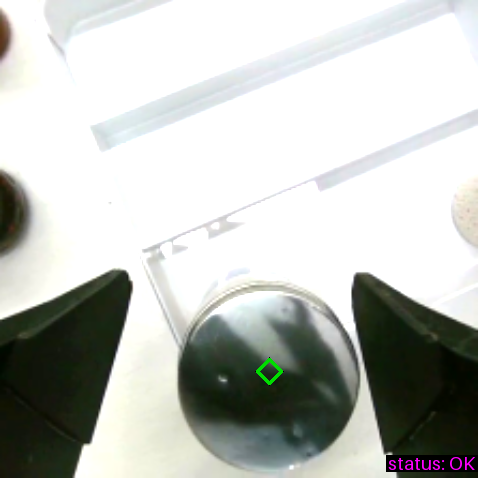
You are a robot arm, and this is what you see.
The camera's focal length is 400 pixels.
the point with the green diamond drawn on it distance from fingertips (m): 0.04
